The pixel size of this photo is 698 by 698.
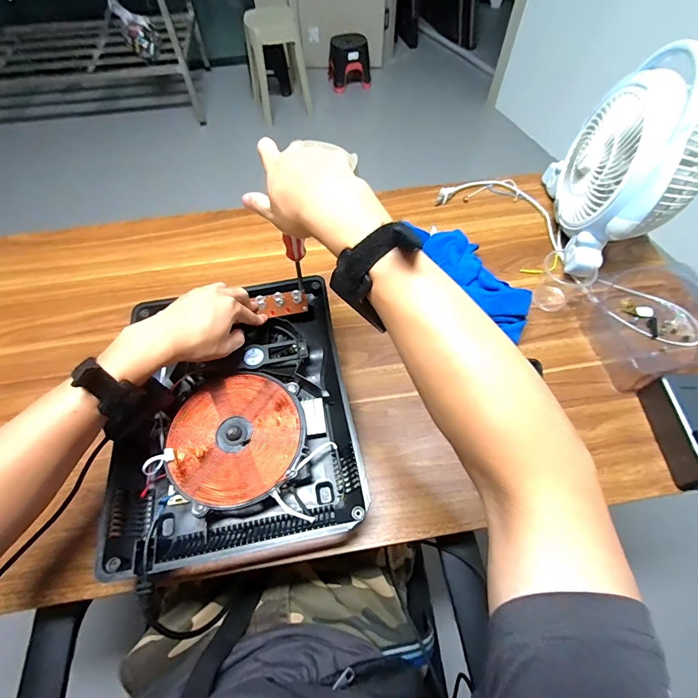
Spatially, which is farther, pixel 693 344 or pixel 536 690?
pixel 693 344

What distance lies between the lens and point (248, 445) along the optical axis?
0.425 metres

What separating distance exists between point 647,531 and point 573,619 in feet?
4.974

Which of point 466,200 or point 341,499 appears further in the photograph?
point 466,200

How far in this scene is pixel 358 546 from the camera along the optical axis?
41.5 centimetres

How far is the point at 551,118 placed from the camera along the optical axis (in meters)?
2.092

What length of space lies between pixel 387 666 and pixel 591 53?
2554mm

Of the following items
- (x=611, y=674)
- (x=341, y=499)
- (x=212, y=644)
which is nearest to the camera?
(x=611, y=674)

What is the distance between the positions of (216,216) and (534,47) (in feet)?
7.348

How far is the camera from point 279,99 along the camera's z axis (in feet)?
7.417

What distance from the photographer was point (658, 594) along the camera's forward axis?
116.9cm

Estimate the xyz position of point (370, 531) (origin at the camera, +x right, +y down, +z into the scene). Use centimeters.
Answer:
(2.4, 20.7, 42.5)

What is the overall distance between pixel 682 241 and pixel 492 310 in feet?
5.636

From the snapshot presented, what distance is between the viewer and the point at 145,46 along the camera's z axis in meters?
1.890

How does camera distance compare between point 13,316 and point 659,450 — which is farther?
point 13,316

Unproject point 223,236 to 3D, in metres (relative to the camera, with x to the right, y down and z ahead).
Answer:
(-0.225, -0.202, 0.667)

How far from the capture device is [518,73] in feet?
6.905

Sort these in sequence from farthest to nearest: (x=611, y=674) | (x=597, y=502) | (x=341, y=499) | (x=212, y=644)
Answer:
1. (x=212, y=644)
2. (x=341, y=499)
3. (x=597, y=502)
4. (x=611, y=674)

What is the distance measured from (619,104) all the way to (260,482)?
702 mm

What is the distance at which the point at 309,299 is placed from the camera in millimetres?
553

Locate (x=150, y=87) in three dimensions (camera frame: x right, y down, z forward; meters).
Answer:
(-1.161, -1.527, 2.178)

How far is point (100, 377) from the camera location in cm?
32.6

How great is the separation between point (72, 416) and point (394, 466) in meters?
0.338
